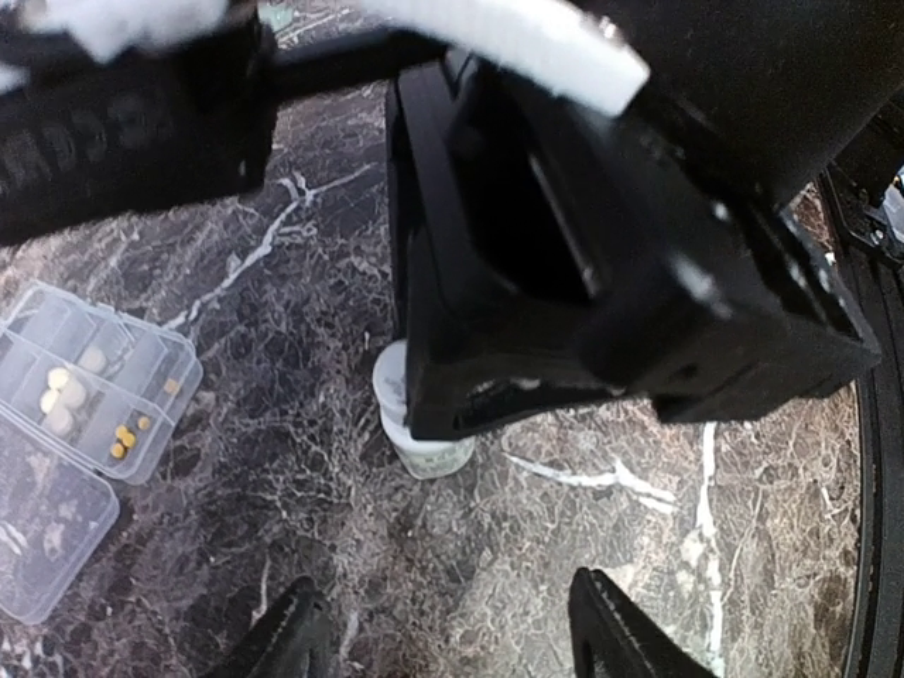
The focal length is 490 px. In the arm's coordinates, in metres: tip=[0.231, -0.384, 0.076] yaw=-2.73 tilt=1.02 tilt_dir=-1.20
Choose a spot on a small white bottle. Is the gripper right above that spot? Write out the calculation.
Small white bottle: at (428, 459)
Where the gripper would land: (438, 612)
Offset right in the picture ~ -0.004 m
Offset up in the picture ~ 0.049 m
Picture right, in the arm's axes = (cos(yaw), sin(yaw)) = (cos(-2.73), sin(-2.73)) = (-0.916, -0.400)
Picture up, in the arm's axes = (-sin(yaw), cos(yaw)) = (0.400, -0.916)
Move = offset right * picture right + offset up * picture up = -0.004 * (-0.916, -0.400) + 0.049 * (0.400, -0.916) = (0.023, -0.043) m
New position = tip + move = (0.231, -0.384) + (0.023, -0.043) = (0.254, -0.427) m
Length of the move = sqrt(0.023**2 + (-0.043)**2) = 0.049 m
Lined up (within 0.02 m)? 0.049 >= 0.02, so no
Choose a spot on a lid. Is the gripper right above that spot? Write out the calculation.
Lid: at (58, 509)
Where the gripper would land: (438, 612)
Offset right in the picture ~ -0.159 m
Offset up in the picture ~ 0.020 m
Picture right, in the arm's axes = (cos(yaw), sin(yaw)) = (cos(-2.73), sin(-2.73)) = (-0.916, -0.400)
Picture up, in the arm's axes = (-sin(yaw), cos(yaw)) = (0.400, -0.916)
Move = offset right * picture right + offset up * picture up = -0.159 * (-0.916, -0.400) + 0.020 * (0.400, -0.916) = (0.154, 0.045) m
New position = tip + move = (0.231, -0.384) + (0.154, 0.045) = (0.385, -0.339) m
Length of the move = sqrt(0.154**2 + 0.045**2) = 0.160 m
Lined up (within 0.02 m)? 0.160 >= 0.02, so no
